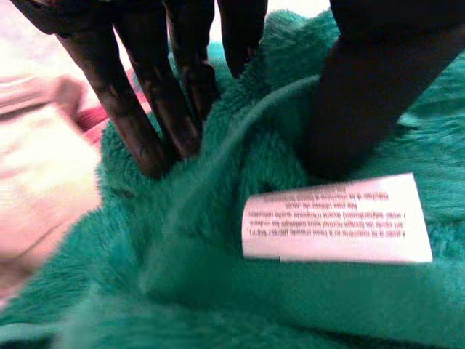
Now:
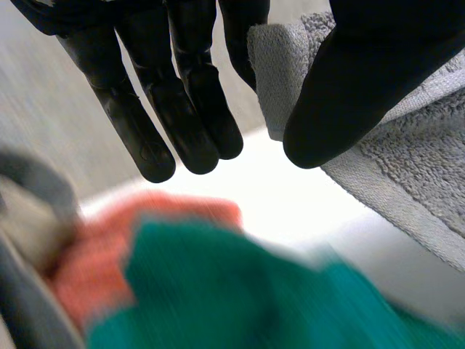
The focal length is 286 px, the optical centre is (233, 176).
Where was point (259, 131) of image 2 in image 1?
hidden
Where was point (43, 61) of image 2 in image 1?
out of view
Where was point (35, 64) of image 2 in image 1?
out of view
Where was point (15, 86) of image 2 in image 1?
out of view
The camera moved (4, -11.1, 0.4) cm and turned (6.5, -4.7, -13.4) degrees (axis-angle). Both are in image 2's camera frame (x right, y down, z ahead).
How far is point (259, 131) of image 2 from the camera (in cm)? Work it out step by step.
Same point in image 1: hidden, so can't triangulate
Estimated depth ≈ 65.8 cm
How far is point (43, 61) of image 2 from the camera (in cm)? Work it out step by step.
Same point in image 1: out of view, so can't triangulate
Estimated depth ≈ 49.9 cm
